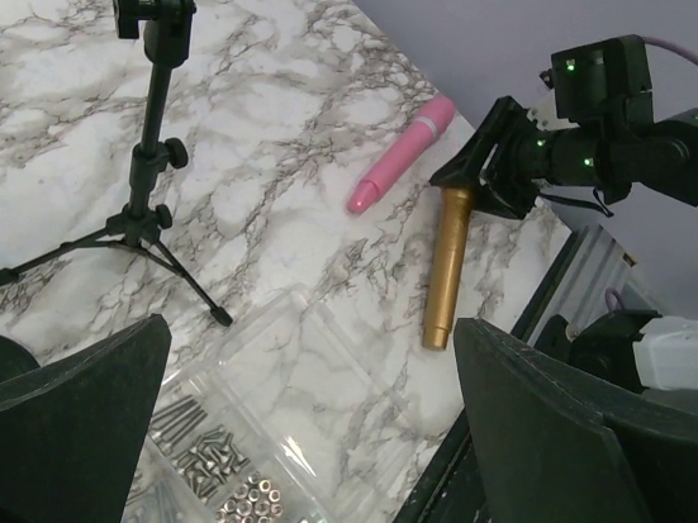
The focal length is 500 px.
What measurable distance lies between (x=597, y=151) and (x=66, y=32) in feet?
1.78

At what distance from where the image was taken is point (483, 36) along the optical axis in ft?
2.30

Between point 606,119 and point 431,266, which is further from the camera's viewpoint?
point 431,266

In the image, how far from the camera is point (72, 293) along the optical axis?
41.7 cm

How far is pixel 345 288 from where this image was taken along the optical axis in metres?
0.54

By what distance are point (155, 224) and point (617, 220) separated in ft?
2.19

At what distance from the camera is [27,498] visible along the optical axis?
7.7 centimetres

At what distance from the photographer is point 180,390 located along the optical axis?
42.3 centimetres

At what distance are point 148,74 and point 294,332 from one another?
325 mm

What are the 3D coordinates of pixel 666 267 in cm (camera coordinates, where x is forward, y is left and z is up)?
(75.4, -47.9, -1.0)

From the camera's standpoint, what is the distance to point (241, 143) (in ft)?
1.82

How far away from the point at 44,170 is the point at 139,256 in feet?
0.39

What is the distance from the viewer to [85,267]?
0.43 metres

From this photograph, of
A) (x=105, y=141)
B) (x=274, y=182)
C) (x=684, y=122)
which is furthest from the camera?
(x=274, y=182)

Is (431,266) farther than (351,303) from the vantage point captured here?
Yes

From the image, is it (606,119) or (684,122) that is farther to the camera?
(606,119)

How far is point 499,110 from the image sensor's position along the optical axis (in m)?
0.54

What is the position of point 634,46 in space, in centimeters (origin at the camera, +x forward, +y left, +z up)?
(41.3, -23.4, 17.7)

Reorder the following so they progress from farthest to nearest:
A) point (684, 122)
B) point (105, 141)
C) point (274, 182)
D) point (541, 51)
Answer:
point (541, 51), point (274, 182), point (105, 141), point (684, 122)

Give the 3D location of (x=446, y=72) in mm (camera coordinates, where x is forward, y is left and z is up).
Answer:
(768, -149, 290)

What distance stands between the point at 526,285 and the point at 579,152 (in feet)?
0.82

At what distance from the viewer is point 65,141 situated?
467 millimetres

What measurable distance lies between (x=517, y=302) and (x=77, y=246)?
50.9 cm
